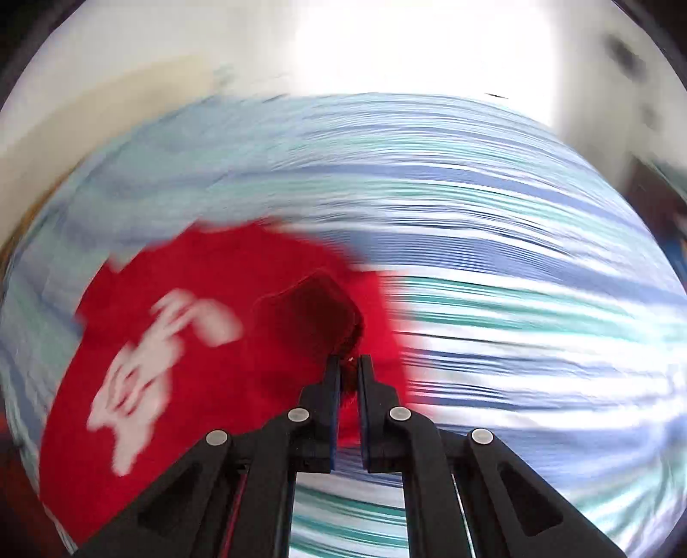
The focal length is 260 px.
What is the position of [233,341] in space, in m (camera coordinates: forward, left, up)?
(0.218, 0.101, -0.043)

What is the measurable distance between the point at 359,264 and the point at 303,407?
0.661 ft

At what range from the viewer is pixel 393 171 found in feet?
1.299

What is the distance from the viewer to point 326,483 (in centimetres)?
14.1

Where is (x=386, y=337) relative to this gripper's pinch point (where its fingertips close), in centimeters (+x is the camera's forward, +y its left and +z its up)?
(7.8, -3.1, 0.2)

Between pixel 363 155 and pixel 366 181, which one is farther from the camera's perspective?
pixel 363 155

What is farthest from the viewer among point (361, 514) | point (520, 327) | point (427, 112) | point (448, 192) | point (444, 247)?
point (427, 112)

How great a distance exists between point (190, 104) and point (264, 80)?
759 millimetres

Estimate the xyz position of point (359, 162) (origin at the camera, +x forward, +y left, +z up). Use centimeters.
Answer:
(43.5, -2.3, 23.8)

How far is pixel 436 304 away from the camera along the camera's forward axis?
224mm

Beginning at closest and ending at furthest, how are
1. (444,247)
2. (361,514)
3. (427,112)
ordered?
(361,514), (444,247), (427,112)

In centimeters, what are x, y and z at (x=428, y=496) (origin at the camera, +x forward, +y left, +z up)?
(4.2, -1.8, -4.3)

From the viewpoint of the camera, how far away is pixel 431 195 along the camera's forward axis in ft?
1.097

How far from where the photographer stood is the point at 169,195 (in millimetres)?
491

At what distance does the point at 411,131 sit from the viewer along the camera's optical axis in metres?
0.553

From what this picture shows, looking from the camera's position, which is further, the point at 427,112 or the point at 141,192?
the point at 427,112

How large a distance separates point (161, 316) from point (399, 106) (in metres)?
0.988

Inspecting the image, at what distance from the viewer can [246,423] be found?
0.167 metres

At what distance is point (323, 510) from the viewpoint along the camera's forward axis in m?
0.127

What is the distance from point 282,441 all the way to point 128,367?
0.876 ft

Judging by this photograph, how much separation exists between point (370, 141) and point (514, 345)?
1.703ft

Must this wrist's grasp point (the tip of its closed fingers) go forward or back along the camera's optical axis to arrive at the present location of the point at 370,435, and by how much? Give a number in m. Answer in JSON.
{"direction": "back", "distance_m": 0.061}

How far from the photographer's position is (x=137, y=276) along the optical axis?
0.308 m

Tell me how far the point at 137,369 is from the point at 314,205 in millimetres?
306

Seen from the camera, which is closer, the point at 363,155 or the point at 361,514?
the point at 361,514

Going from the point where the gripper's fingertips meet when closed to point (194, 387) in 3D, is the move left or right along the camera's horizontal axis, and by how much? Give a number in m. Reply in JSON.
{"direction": "left", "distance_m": 0.132}

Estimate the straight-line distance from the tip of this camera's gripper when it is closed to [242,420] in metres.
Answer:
0.105
